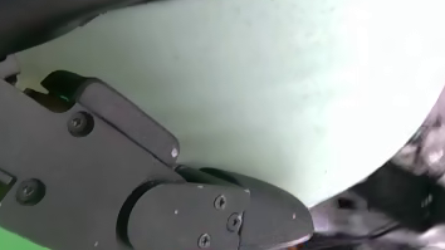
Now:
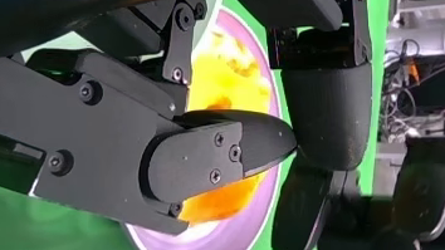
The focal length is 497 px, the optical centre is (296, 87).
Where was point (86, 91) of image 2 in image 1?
on the gripper
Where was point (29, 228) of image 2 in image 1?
out of view
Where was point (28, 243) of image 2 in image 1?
out of view
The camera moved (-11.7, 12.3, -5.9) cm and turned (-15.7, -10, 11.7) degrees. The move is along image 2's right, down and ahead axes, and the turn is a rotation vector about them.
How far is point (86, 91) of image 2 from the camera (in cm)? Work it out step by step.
Same point in image 1: it moves with the camera, so can't triangulate
Estimated depth: about 8.7 cm
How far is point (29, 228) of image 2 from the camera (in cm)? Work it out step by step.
Same point in image 1: out of view, so can't triangulate
Estimated depth: about 25.6 cm
